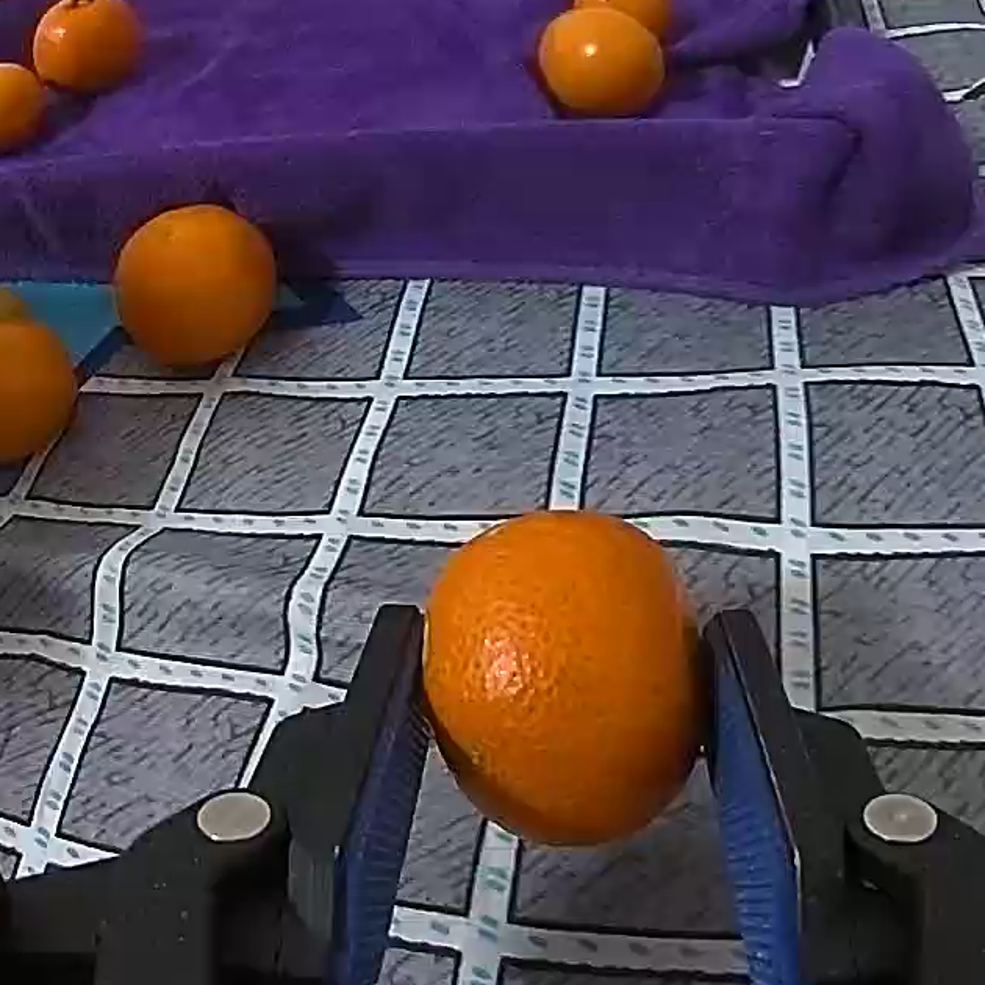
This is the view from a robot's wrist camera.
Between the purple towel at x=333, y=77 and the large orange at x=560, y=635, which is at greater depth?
the purple towel
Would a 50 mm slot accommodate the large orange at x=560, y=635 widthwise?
yes
